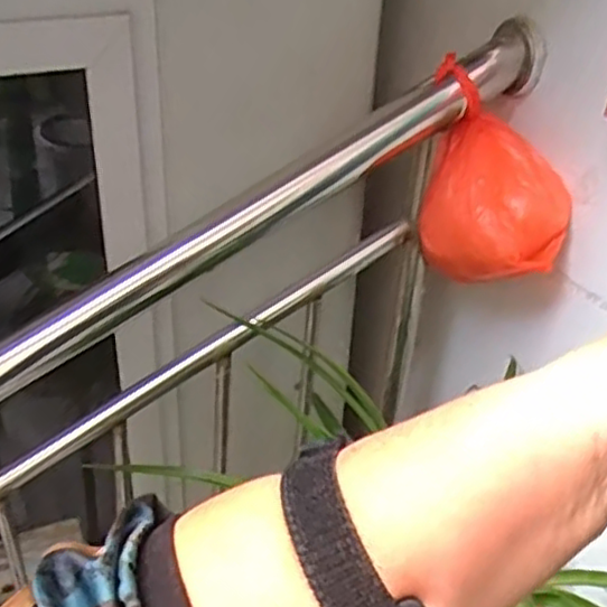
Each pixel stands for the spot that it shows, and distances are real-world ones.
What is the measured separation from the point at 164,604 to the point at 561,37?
2.611ft

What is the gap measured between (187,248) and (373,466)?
0.597 meters

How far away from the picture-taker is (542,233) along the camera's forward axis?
825mm

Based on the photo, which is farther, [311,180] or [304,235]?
[304,235]

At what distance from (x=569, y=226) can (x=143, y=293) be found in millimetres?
492

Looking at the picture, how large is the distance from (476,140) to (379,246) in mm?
175

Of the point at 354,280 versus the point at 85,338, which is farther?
the point at 354,280

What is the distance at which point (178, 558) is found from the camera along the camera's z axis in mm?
234

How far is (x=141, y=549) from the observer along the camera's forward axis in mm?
242

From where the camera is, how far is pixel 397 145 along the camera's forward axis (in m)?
0.859

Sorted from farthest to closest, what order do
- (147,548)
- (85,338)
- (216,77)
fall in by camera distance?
1. (216,77)
2. (85,338)
3. (147,548)

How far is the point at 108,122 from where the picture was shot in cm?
83.0

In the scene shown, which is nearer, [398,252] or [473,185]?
[473,185]

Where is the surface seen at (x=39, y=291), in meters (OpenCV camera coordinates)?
(-0.497, -0.022, 1.385)

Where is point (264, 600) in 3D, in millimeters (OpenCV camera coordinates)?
(-12, 90, 224)

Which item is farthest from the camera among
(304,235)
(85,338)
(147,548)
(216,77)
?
(304,235)

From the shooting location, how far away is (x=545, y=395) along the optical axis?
0.228 metres

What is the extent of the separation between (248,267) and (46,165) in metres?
1.306

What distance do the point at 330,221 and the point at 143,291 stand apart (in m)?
0.319

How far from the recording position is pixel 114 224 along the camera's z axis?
0.926 m

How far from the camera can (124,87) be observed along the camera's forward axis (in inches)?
32.33

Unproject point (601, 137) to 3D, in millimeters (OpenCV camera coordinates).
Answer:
(320, -178, 810)

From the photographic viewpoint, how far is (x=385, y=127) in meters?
0.838
